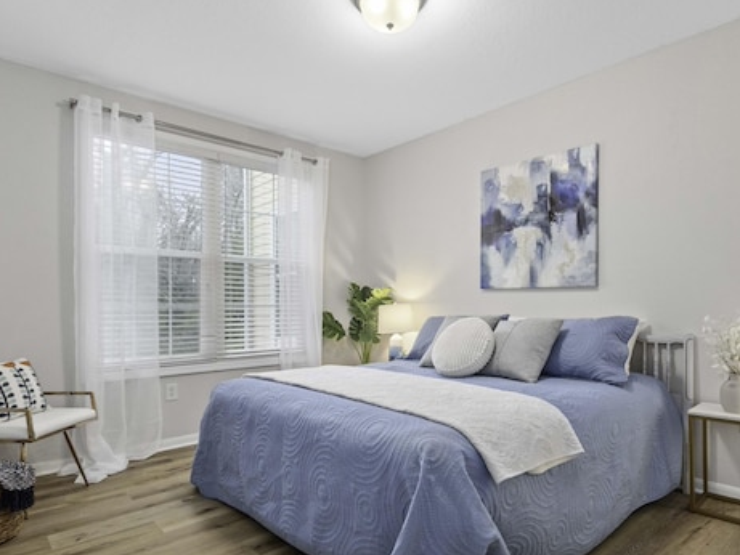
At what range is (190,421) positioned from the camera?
3.93 m

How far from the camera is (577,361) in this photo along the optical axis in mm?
2643

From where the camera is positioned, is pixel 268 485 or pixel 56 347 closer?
pixel 268 485

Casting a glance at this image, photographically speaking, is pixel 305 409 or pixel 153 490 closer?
pixel 305 409

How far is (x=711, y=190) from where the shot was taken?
263 cm

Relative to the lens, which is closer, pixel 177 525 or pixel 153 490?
pixel 177 525

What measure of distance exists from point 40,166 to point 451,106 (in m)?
2.86

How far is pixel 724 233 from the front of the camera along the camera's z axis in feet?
8.41

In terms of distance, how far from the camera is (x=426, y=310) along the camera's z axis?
436 centimetres

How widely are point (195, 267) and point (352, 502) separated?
2.73 meters

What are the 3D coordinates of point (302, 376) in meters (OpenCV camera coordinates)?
(-0.36, 0.55, 2.73)

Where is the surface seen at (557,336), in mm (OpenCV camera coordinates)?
(1115, 348, 2801)

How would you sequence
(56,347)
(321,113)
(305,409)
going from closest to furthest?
(305,409) < (56,347) < (321,113)

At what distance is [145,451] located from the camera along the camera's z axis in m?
3.55

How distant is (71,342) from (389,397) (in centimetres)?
245

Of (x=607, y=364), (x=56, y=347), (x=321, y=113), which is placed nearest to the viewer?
(x=607, y=364)

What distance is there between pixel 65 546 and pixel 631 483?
262cm

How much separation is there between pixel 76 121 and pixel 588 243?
349 centimetres

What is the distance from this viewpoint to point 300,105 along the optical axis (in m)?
3.87

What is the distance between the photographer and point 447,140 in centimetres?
425

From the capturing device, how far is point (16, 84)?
11.0 feet

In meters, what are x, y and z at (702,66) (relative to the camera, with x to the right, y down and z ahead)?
(1.90, -1.20, 2.70)

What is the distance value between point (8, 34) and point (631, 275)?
3.92 metres
